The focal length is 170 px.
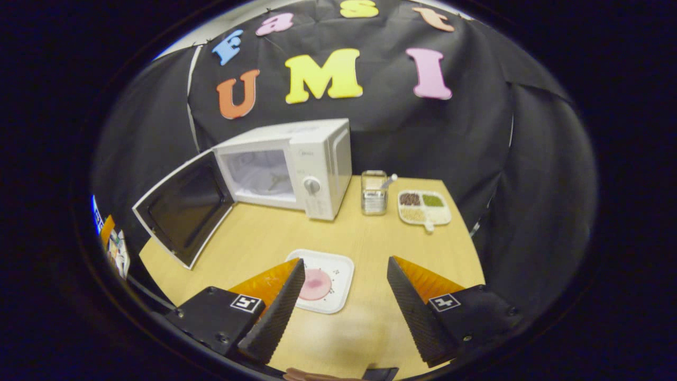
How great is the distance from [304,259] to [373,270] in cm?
15.8

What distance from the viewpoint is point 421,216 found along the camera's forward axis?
0.448m

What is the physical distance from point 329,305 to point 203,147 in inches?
42.50

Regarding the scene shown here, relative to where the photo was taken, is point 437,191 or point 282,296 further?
point 437,191

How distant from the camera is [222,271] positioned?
1.016 ft

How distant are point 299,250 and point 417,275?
1.033 feet

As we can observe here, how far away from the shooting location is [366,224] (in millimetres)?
450

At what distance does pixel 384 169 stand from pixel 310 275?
0.617 meters

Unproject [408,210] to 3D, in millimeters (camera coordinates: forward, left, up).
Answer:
(477, -205, -55)

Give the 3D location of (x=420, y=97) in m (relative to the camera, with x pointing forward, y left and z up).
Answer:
(0.519, -0.327, 0.447)

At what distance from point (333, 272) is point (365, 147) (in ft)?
1.944

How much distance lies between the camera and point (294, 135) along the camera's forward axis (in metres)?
0.389

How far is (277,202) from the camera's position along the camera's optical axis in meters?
0.520

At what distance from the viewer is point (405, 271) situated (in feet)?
0.366

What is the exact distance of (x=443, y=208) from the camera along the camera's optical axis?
1.541 ft

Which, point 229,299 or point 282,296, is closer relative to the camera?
point 229,299

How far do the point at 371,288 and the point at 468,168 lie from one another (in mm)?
754

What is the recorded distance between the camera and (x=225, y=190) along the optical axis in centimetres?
51.2

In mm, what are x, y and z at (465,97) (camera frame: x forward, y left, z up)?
(453, -537, 471)

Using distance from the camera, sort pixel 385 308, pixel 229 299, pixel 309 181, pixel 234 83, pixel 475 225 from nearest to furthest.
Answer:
pixel 229 299, pixel 385 308, pixel 309 181, pixel 234 83, pixel 475 225

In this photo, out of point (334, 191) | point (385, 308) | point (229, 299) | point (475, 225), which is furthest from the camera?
point (475, 225)

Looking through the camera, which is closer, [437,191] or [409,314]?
[409,314]

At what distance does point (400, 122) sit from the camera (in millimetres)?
615
